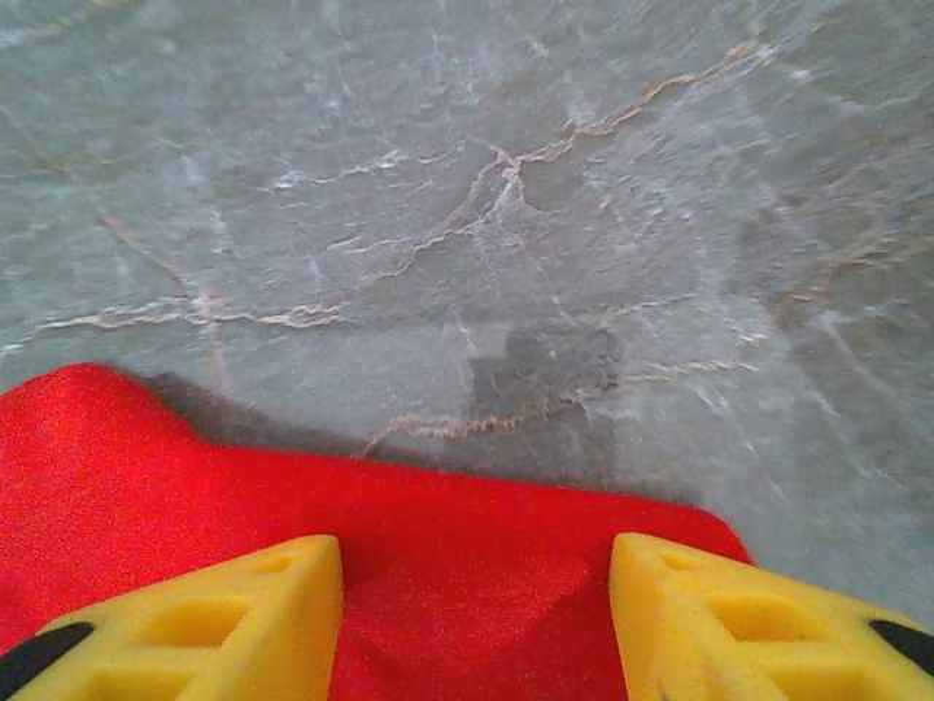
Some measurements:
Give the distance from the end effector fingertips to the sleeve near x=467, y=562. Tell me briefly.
The gap between the jaw tips and the sleeve near x=467, y=562 is about 0.006 metres.

